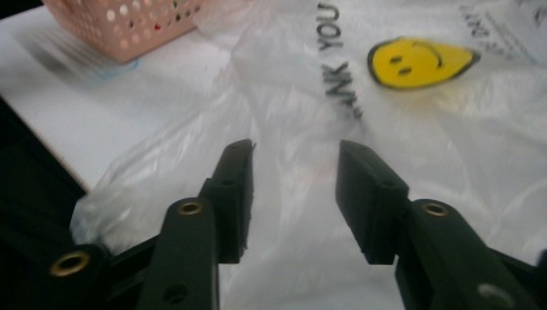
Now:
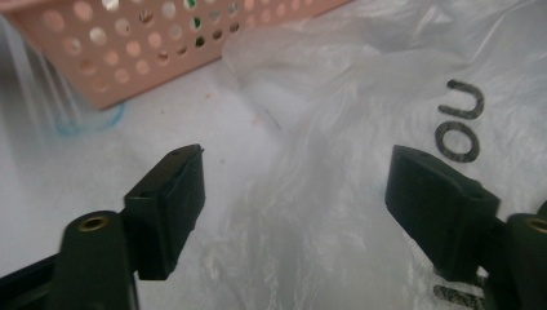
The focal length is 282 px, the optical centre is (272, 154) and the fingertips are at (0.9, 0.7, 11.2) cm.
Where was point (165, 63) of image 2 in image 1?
[159, 32]
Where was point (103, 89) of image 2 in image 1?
[126, 47]
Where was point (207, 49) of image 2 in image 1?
[182, 23]
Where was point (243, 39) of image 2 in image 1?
[203, 15]
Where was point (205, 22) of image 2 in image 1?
[180, 4]
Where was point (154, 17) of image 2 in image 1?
[152, 0]
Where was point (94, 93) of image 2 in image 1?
[121, 50]
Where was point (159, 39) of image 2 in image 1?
[155, 15]
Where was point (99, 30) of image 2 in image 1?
[124, 7]
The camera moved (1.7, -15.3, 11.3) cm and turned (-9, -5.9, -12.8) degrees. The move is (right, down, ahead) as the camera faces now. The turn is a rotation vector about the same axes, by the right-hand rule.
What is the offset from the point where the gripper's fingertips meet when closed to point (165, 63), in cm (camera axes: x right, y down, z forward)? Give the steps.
Same point in image 1: (159, 32)
Lens distortion: small
Corrected for the turn = (159, 32) rotated by (9, 5.9, 12.8) degrees = (219, -41)
Disparity in y = -41 - 63 = -104 px
Pixels from centre = -41 - 154 = -195 px
Depth = (focal length * move down - pixels from centre * move ahead) / disparity = (282 * (-15.3) - (-195) * 11.3) / (-104) = (-4314.6 - (-2203.5)) / (-104) = -2111.1 / (-104) = 20.3 cm
Right of the camera = (x - centre x) * depth / focal length = (165 - 272) * 20.3 / 282 = -7.7 cm
Down from the camera = (y - centre y) * depth / focal length = (63 - 154) * 20.3 / 282 = -6.6 cm
Offset = (right, down, depth) - fingertips = (-7.7, -6.6, 20.3) - (0.9, 0.7, 11.2) = (-8.6, -7.3, 9.1) cm
If I closed now, would that point be between the fingertips? no
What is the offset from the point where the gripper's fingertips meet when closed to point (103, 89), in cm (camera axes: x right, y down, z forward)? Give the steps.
Same point in image 1: (126, 47)
Lens distortion: small
Corrected for the turn = (126, 47) rotated by (9, 5.9, 12.8) degrees = (183, -30)
Disparity in y = -30 - 89 = -119 px
Pixels from centre = -30 - 154 = -184 px
Depth = (focal length * move down - pixels from centre * move ahead) / disparity = (282 * (-15.3) - (-184) * 11.3) / (-119) = (-4314.6 - (-2079.2)) / (-119) = -2235.4 / (-119) = 18.8 cm
Right of the camera = (x - centre x) * depth / focal length = (103 - 272) * 18.8 / 282 = -11.3 cm
Down from the camera = (y - centre y) * depth / focal length = (89 - 154) * 18.8 / 282 = -4.3 cm
Offset = (right, down, depth) - fingertips = (-11.3, -4.3, 18.8) - (0.9, 0.7, 11.2) = (-12.2, -5.0, 7.6) cm
If I closed now, would that point be between the fingertips? no
